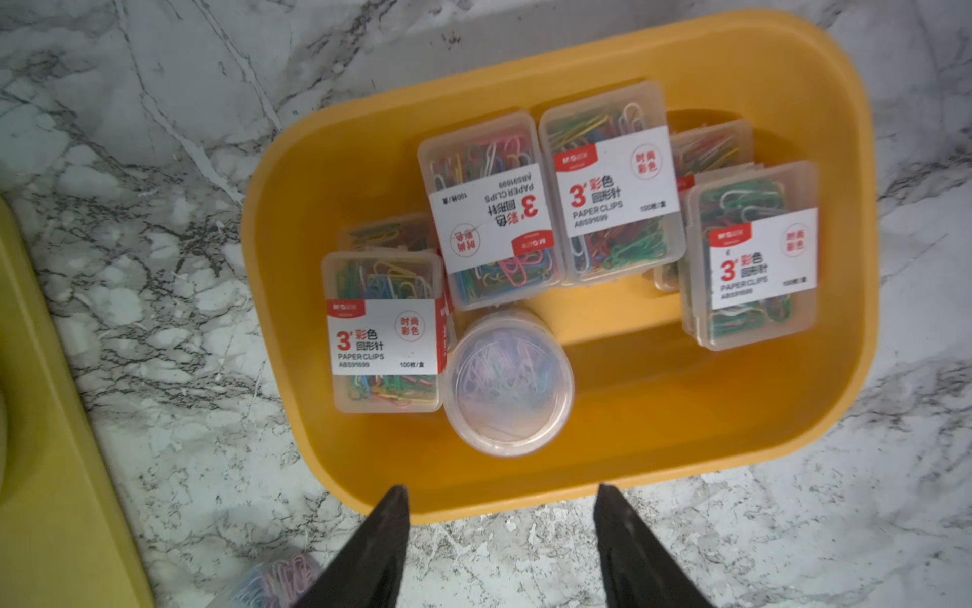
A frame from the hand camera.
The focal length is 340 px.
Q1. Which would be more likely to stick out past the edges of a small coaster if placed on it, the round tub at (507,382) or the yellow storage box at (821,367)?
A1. the yellow storage box

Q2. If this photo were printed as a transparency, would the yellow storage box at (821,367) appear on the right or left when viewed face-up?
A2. right

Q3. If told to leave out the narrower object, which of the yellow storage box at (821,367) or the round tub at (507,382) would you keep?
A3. the yellow storage box

